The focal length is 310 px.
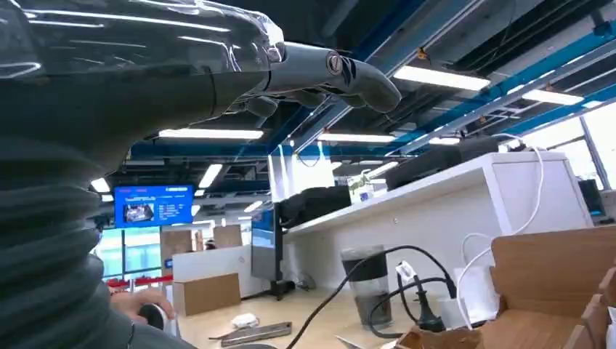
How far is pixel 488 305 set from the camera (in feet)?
1.374
